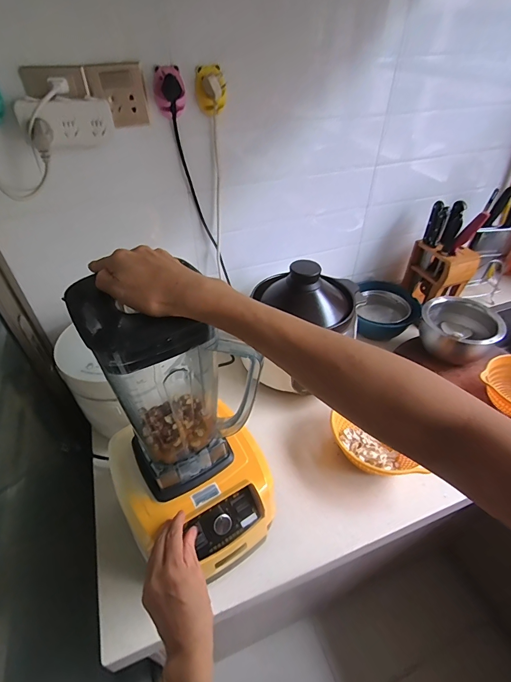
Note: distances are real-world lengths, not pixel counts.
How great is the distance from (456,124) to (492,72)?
23.0 cm

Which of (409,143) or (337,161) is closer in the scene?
(337,161)

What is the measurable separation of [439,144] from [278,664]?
73.90 inches

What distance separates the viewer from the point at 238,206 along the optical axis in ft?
3.392

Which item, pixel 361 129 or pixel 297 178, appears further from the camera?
pixel 297 178

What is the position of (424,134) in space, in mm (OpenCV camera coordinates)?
(677, -824, 1406)

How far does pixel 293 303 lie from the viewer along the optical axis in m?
0.758

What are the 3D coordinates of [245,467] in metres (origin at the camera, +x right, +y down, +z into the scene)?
(-0.015, 0.189, 0.526)

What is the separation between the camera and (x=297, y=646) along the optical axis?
3.581 feet

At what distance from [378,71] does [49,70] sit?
624 millimetres

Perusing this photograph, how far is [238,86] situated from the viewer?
0.880 metres

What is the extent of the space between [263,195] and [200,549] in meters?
0.887

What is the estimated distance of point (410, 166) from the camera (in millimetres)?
1577

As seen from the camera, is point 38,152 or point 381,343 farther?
point 381,343

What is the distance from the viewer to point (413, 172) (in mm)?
1581

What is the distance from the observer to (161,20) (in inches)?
31.91

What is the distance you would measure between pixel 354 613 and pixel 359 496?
0.771m

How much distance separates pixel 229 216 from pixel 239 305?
33.18 inches

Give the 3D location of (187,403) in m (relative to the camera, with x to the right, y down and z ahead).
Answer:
(-0.100, 0.092, 0.520)

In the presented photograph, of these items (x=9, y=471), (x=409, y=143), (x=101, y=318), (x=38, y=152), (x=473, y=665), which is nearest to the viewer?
(x=101, y=318)

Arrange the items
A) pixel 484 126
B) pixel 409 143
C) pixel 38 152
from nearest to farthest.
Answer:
pixel 38 152 < pixel 484 126 < pixel 409 143

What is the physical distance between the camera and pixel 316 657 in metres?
1.081

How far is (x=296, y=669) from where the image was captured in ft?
3.479
